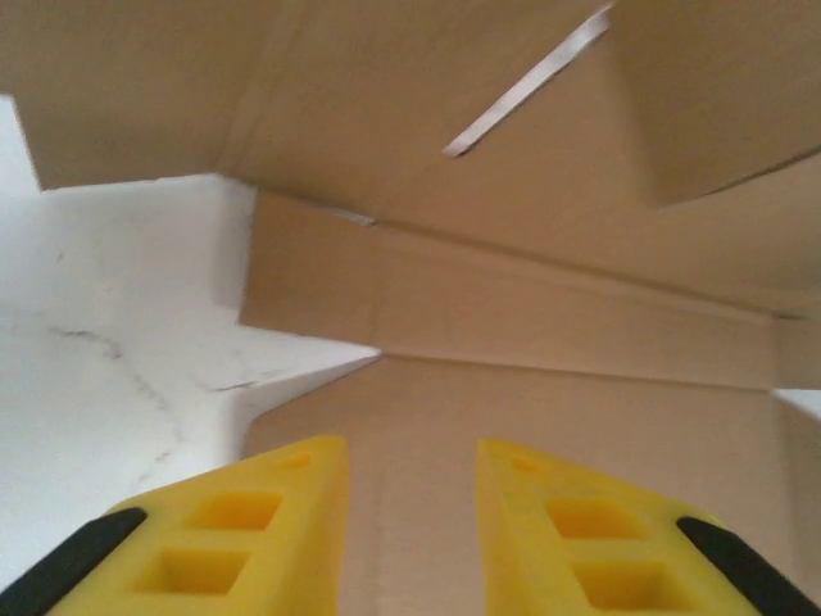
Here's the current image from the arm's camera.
What is the current distance between the fingertips and the box at (x=588, y=289)? Answer in a sentence.
Answer: The Euclidean distance from the gripper fingertips to the box at (x=588, y=289) is 172 millimeters.
